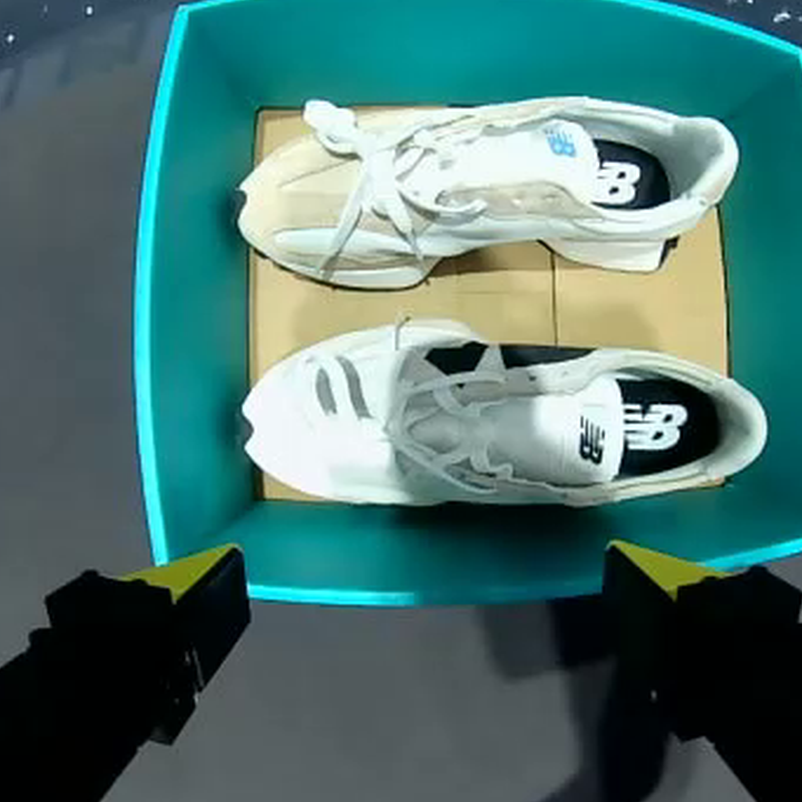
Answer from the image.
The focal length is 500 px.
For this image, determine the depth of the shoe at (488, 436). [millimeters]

roughly 236 mm

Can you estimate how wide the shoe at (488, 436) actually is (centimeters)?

roughly 7.9 cm

